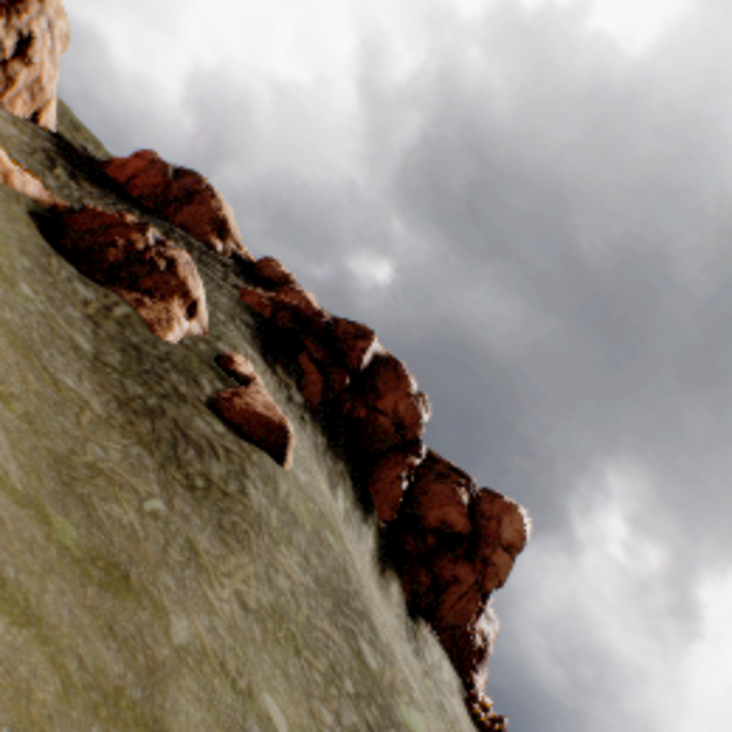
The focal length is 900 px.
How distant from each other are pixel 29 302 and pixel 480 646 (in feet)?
104

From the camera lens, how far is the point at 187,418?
24.8 m

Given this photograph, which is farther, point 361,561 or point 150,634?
point 361,561

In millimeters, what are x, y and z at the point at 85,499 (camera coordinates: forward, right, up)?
(16980, -5381, -2638)

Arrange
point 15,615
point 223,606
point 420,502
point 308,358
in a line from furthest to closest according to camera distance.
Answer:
point 420,502
point 308,358
point 223,606
point 15,615

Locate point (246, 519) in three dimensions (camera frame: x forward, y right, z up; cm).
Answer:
(2321, -316, -412)

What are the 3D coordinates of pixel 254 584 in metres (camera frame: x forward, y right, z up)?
(21.55, -2.75, -5.44)

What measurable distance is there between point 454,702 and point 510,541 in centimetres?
896

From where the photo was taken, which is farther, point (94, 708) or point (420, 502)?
point (420, 502)

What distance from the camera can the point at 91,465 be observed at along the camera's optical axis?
1838 centimetres

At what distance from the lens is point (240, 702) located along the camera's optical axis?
17.1 m

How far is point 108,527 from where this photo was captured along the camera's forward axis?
16.9 m

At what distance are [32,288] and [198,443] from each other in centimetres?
589

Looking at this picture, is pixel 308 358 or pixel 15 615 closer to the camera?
pixel 15 615

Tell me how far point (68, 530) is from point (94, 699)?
3.94 meters

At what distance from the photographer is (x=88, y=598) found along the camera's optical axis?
14305mm

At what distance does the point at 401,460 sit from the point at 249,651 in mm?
20000

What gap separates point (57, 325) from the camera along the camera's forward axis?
23.5m

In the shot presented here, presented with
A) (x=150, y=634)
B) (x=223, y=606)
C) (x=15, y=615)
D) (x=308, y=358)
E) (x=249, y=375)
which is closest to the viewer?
(x=15, y=615)

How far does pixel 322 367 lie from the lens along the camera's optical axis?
37563 mm

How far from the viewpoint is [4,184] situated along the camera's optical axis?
29479 millimetres

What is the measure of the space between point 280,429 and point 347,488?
928 cm

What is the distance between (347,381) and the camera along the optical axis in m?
37.6
